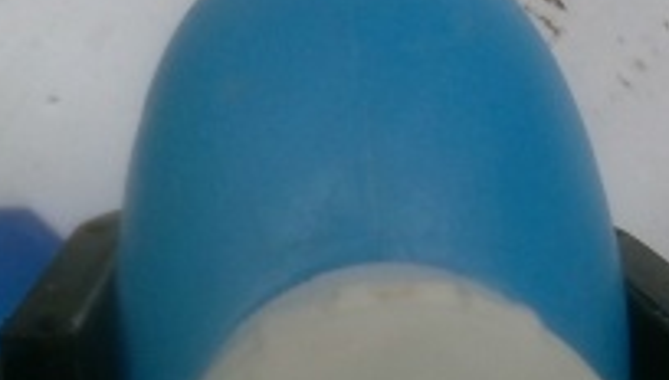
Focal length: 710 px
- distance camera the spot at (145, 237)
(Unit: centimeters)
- 8.0 cm
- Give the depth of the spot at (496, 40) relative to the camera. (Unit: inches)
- 3.5 in
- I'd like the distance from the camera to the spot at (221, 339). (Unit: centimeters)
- 7.0 cm
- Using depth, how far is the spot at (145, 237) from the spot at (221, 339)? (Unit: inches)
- 0.7 in
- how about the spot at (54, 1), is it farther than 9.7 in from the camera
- Yes
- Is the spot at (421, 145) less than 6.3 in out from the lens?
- Yes
